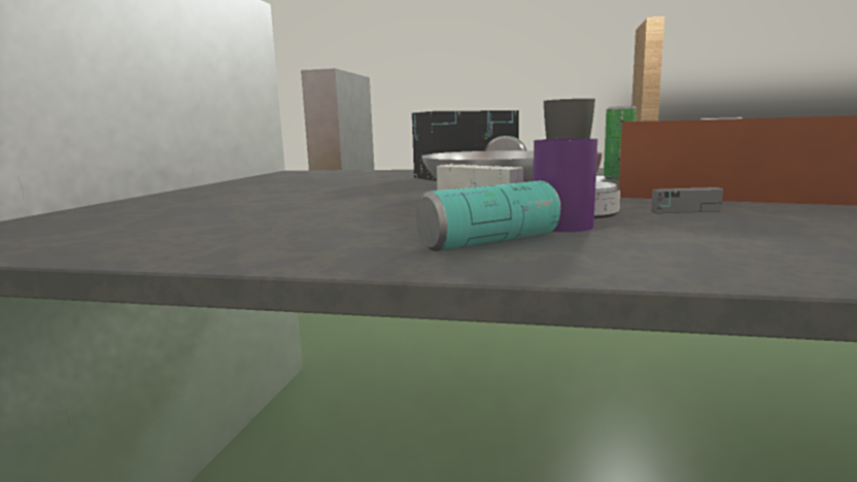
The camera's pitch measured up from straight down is 77°.
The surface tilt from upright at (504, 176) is 0°.
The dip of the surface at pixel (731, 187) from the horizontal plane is 90°.
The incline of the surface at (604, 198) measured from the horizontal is 90°.
